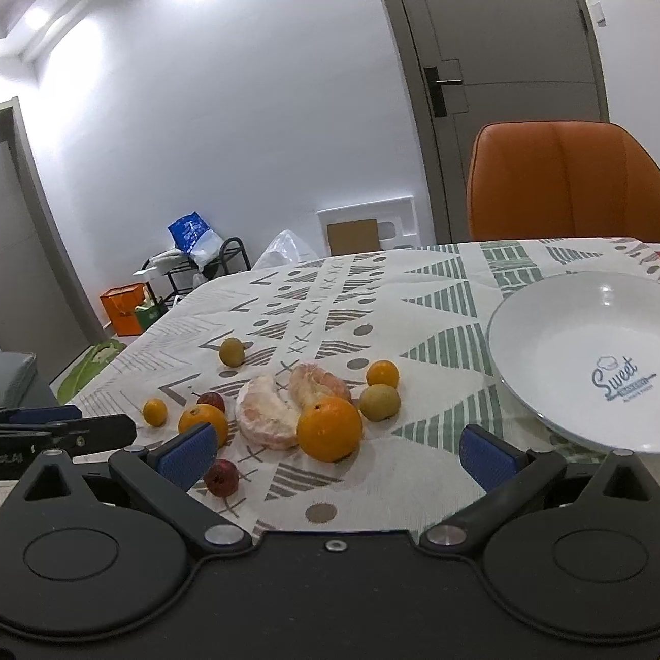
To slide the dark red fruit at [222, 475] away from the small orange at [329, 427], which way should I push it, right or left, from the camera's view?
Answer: left
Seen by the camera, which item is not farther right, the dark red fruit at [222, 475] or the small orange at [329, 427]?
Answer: the dark red fruit
